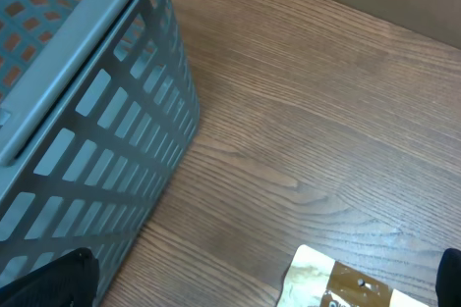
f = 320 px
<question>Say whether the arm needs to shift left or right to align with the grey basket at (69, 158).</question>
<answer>Left, judging by the image.</answer>
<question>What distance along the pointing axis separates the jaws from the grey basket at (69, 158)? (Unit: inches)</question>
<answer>Still 3.0 in.</answer>
